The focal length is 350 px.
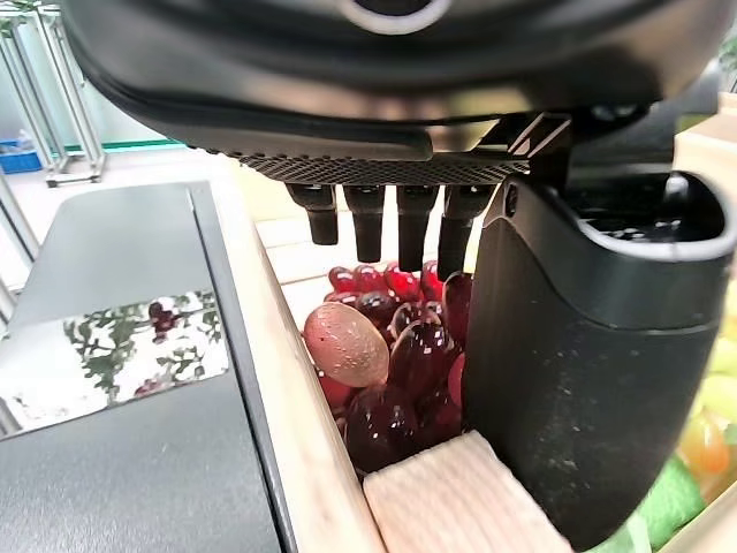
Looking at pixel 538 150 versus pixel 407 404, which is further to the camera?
pixel 407 404

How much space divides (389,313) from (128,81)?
0.150 metres

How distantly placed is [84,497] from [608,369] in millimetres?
240

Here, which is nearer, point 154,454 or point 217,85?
point 217,85

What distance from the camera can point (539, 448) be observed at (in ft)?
0.230

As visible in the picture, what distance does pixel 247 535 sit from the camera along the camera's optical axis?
0.164m

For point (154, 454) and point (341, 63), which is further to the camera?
point (154, 454)

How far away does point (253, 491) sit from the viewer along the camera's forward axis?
18.1 centimetres

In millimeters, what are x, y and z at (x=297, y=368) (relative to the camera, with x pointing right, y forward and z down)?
(-26, 103, 23)

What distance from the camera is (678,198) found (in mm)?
61

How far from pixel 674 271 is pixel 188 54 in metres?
0.077

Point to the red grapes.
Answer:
(392, 358)

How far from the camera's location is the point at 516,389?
0.073 m

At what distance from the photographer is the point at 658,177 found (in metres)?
0.060

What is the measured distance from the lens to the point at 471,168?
3.32 inches

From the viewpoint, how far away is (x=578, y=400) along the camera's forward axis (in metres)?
0.064

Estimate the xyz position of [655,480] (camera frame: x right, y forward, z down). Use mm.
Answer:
(55, 71, 39)

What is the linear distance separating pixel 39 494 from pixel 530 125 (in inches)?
10.49
